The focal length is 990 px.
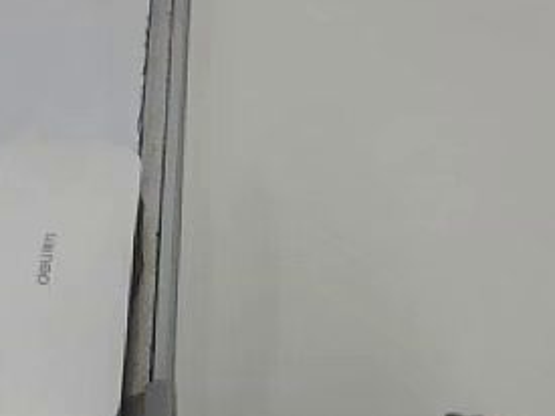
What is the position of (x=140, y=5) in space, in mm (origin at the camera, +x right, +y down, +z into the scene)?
(-68, -101, 497)

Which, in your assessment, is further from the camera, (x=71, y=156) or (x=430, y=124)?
(x=430, y=124)

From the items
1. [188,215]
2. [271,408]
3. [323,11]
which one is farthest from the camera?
[323,11]

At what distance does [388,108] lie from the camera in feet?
1.525

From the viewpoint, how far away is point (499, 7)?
20.24 inches

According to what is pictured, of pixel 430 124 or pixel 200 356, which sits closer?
pixel 200 356

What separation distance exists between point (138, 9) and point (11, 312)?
0.205 meters

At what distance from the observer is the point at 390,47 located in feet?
1.613

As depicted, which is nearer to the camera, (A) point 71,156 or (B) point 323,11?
(A) point 71,156

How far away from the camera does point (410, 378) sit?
37.2cm

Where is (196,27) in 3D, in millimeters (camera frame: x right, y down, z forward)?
(-40, -89, 496)

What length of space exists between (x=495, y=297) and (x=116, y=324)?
153 mm

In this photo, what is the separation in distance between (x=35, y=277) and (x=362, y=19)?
23.2 centimetres

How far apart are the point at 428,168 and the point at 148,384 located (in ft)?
0.535

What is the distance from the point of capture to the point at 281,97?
1.531 feet

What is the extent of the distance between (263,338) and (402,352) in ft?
0.174

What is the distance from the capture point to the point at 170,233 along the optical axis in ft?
1.342

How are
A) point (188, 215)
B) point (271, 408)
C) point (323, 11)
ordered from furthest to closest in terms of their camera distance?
1. point (323, 11)
2. point (188, 215)
3. point (271, 408)

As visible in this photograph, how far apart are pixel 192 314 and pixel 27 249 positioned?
0.070 meters

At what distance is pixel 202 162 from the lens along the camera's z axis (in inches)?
17.26

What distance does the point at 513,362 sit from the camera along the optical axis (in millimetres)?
380

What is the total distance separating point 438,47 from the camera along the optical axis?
493 millimetres

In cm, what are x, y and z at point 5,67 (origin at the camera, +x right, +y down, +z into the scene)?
(-12.9, -6.7, 46.6)
